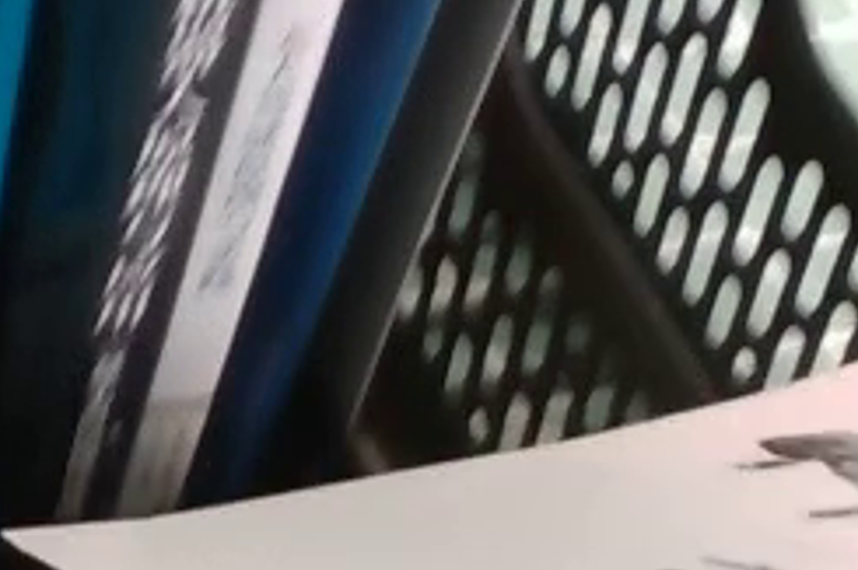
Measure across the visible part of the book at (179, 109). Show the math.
Real span ≈ 4.0 cm
Opposite edges: (29, 82), (277, 127)
Apparent span = sqrt((277 - 29)^2 + (127 - 82)^2) = 252 px
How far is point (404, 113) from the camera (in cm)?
33.2
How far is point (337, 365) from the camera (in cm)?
39.3
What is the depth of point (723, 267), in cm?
55.7
